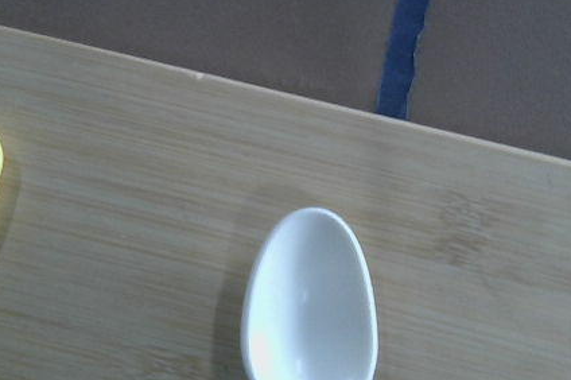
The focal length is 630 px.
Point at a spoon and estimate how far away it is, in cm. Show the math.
Pixel: (310, 325)
Edge pixels: (243, 353), (376, 353)
Size in the image = 376 - 243 = 133 px
Physical size ~ 3.2 cm
Distance from the camera = focal length * physical size / size in the image = 630 * 3.2 / 133 = 15.2 cm
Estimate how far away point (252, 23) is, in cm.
18.8
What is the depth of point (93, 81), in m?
0.171
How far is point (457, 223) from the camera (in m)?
0.164
